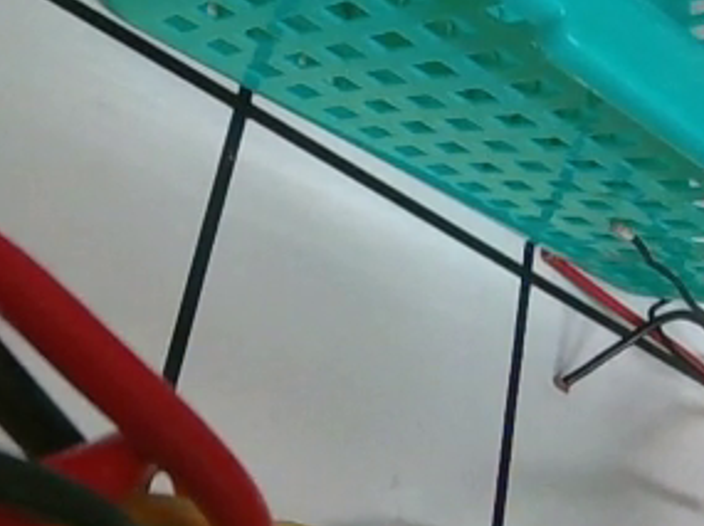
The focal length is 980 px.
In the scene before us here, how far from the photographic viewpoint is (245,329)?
211 mm

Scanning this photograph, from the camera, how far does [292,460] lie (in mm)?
213

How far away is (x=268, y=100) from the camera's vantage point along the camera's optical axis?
228 millimetres

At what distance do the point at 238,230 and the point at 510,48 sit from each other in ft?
0.26

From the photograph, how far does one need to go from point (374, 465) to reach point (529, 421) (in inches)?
2.25

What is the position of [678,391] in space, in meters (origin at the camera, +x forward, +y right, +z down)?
(0.316, 0.097, 0.038)

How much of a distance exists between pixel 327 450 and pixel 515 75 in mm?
95

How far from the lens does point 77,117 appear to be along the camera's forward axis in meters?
0.19

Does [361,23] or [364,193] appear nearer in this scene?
[361,23]

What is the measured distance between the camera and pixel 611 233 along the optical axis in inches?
9.50

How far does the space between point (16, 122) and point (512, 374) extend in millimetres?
147

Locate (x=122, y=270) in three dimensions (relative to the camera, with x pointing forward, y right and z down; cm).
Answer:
(19.3, -4.6, 0.2)

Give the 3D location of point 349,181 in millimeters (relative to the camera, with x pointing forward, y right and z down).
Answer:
(240, -1, -20)

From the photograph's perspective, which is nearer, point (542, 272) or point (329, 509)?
point (329, 509)

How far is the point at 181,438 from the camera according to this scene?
6.2 cm

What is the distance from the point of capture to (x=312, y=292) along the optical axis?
22.6 centimetres

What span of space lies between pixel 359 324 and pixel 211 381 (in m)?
0.04

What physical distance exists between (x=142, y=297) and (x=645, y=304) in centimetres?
17.8

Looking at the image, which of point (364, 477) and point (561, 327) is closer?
point (364, 477)

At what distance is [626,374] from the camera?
30.0 centimetres

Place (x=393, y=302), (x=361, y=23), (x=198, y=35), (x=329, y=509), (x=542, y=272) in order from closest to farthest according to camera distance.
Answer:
(x=361, y=23)
(x=198, y=35)
(x=329, y=509)
(x=393, y=302)
(x=542, y=272)

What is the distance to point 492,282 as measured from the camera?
268 mm

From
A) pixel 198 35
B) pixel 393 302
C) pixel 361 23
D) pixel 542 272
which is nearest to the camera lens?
pixel 361 23
